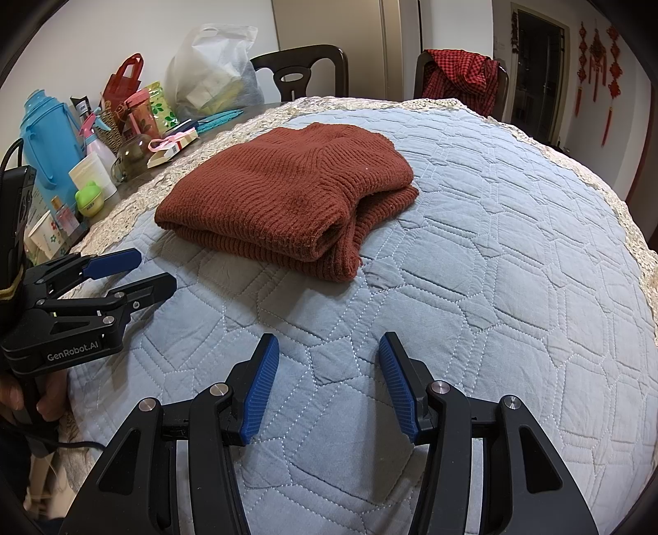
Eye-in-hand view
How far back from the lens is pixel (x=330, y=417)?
Approximately 9.9 centimetres.
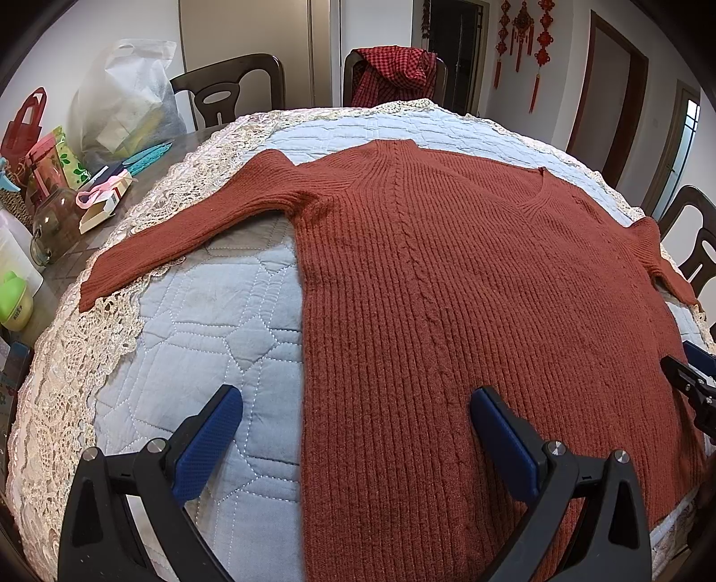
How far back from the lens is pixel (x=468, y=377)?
Approximately 10.8 centimetres.
